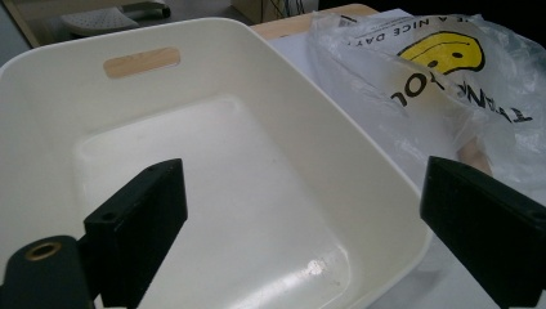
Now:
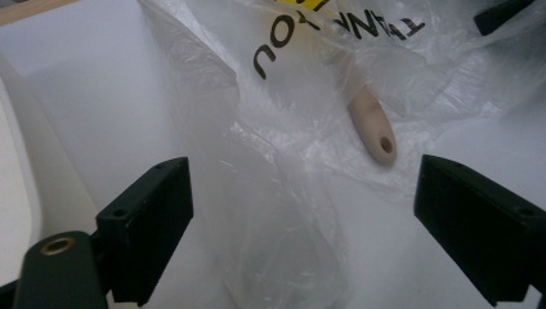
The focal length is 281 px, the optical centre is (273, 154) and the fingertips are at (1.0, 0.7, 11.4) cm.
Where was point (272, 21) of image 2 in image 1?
[408, 76]
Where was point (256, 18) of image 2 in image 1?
[395, 71]
